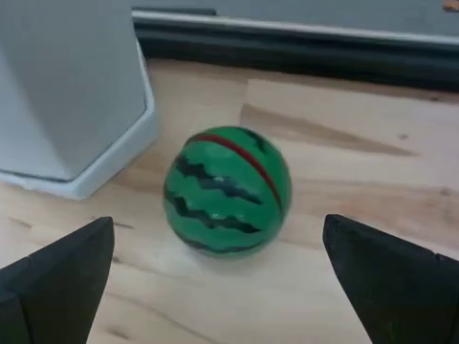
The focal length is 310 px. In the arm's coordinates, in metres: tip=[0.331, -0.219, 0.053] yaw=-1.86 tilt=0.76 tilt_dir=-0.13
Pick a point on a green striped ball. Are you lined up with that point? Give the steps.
Green striped ball: pixel (225, 203)
Spot straight below the gripper: (225, 243)
Gap right in the image ≈ 0.002 m
Gap up in the image ≈ 0.015 m
Image right, in the arm's axes = (cos(yaw), sin(yaw)) = (cos(-1.86), sin(-1.86)) = (-0.285, -0.958)
Image up, in the arm's axes = (-sin(yaw), cos(yaw)) = (0.958, -0.285)
Move = gap right × image right + gap up × image up = 0.002 × (-0.285, -0.958) + 0.015 × (0.958, -0.285) = (0.014, -0.006) m
Goal = tip + move = (0.331, -0.219) + (0.014, -0.006) = (0.345, -0.225) m
Length of the move = √(0.014² + (-0.006)²) = 0.015 m
Lined up (within 0.02 m)? 0.015 < 0.02, so yes
